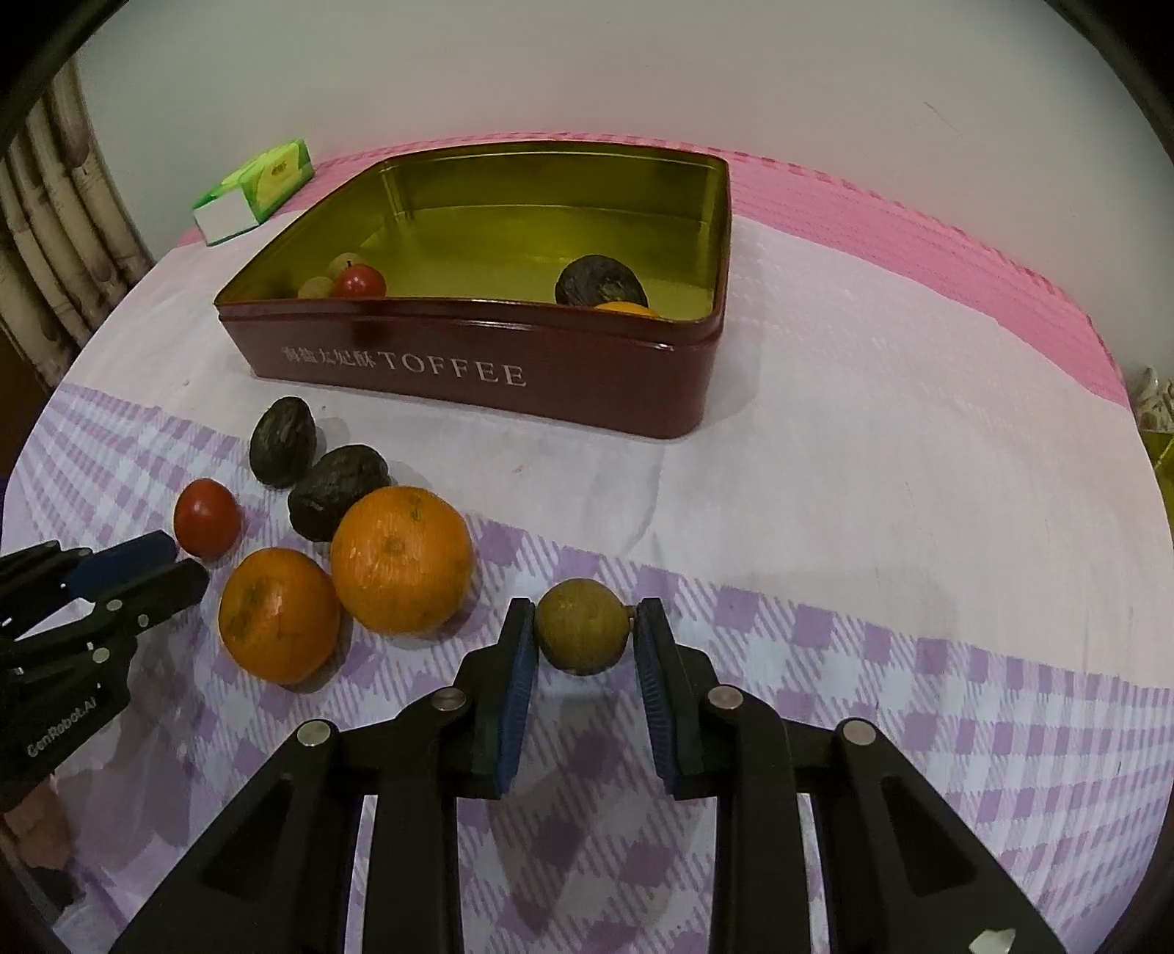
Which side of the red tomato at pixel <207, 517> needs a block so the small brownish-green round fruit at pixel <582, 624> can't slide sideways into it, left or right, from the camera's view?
Right
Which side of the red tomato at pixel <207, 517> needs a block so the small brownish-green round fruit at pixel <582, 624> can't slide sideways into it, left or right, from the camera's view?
Right
